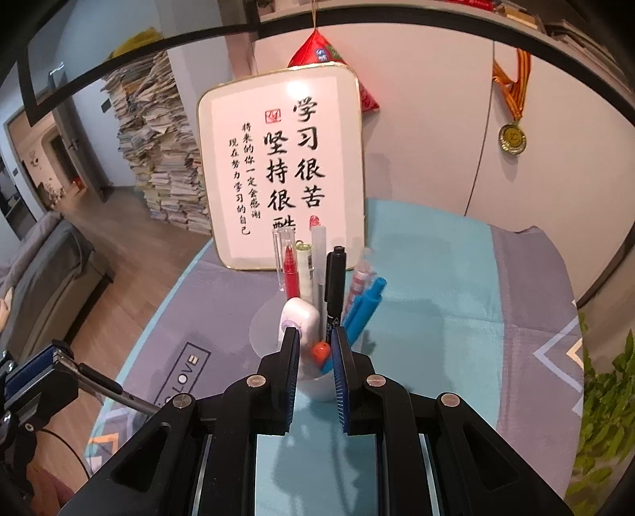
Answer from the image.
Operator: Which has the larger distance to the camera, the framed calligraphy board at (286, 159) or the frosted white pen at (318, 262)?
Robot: The framed calligraphy board
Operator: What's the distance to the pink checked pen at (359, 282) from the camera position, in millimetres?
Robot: About 136 mm
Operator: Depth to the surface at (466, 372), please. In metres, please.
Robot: About 0.197 m
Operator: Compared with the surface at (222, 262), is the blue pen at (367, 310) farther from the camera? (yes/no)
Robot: No
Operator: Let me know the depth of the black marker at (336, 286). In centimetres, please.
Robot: About 15.6 cm
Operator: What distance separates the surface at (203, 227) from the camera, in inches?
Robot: About 46.7 in
